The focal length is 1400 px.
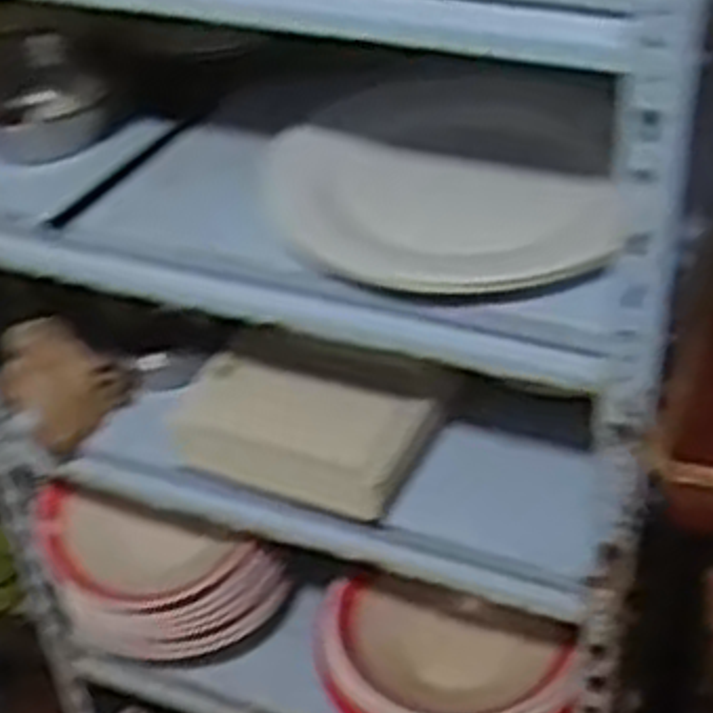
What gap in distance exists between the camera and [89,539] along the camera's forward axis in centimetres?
130.8

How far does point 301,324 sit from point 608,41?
0.316 m

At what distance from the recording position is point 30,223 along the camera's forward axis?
1.037 m

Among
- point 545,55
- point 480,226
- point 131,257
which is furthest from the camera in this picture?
point 131,257

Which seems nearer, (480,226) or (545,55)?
(545,55)

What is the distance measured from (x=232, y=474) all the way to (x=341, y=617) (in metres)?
0.208

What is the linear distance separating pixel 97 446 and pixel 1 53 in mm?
333

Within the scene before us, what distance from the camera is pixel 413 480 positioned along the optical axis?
1.129 meters

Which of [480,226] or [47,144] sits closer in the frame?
[480,226]

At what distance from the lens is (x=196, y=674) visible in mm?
1355

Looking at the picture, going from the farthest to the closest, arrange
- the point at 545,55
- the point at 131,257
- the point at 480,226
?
the point at 131,257 > the point at 480,226 > the point at 545,55

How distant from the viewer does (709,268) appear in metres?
1.109

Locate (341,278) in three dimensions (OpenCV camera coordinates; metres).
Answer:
(-0.010, -0.052, 0.947)

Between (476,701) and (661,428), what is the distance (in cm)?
47.4

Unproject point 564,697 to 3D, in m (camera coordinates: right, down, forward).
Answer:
(0.169, 0.276, 1.123)

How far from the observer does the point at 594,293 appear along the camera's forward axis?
2.841 ft

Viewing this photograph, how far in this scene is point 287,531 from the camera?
3.711ft

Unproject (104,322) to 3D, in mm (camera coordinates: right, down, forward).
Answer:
(-225, -30, 1242)

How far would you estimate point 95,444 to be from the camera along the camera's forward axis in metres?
1.196

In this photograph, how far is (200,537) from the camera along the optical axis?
1305mm

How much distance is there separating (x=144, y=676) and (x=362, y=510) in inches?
16.80
